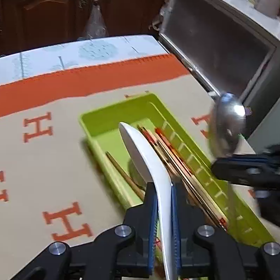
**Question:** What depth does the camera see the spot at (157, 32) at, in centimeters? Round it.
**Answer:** That's 100 cm.

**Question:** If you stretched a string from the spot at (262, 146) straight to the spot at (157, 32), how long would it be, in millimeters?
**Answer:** ~749 mm

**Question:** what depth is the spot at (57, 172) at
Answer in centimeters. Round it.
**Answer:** It's 27 cm away.

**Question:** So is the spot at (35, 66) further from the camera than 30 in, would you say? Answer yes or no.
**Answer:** No

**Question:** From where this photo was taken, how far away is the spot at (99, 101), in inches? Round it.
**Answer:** I'd say 14 in.

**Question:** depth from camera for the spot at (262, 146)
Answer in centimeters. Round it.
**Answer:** 66 cm or so.

